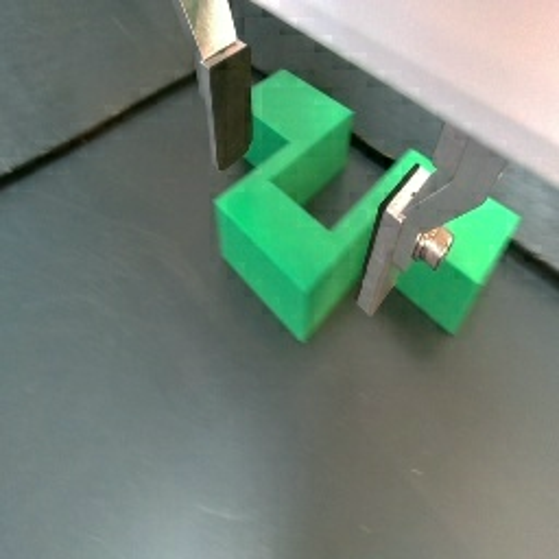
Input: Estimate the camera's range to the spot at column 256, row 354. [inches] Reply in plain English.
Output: The spot at column 256, row 354 appears at a camera distance of 6.4in.
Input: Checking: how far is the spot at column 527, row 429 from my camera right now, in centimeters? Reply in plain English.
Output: The distance from the camera to the spot at column 527, row 429 is 14.5cm.
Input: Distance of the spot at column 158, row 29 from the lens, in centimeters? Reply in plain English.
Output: The spot at column 158, row 29 lies at roughly 26.5cm from the camera.
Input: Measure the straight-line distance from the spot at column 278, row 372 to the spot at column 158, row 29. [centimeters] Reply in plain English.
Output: The segment joining the spot at column 278, row 372 and the spot at column 158, row 29 has a length of 22.9cm.
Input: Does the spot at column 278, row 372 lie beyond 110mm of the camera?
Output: yes
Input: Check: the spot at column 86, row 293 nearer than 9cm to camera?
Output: no
